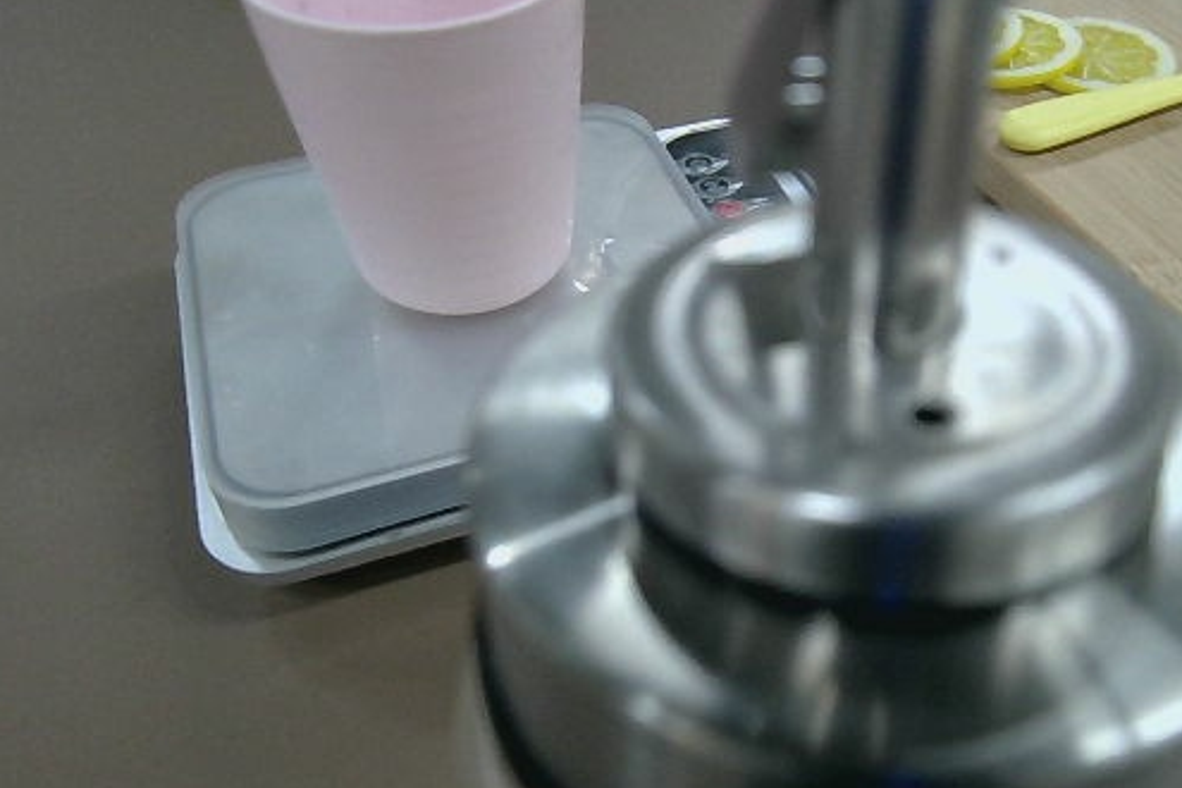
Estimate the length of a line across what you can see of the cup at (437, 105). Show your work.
Real size ≈ 6.5 cm
Edges: (285, 105), (579, 105)
Size in pixels = 579 − 285 = 294 px
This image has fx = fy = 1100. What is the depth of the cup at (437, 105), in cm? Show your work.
Distance from the camera = focal length × real size / size in pixels = 1100 × 6.5 / 294 = 24.3 cm
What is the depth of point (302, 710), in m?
0.255
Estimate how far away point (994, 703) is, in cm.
15.2
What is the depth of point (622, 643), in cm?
15.3
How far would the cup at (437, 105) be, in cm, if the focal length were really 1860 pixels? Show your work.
Distance from the camera = focal length × real size / size in pixels = 1860 × 6.5 / 294 = 41.1 cm
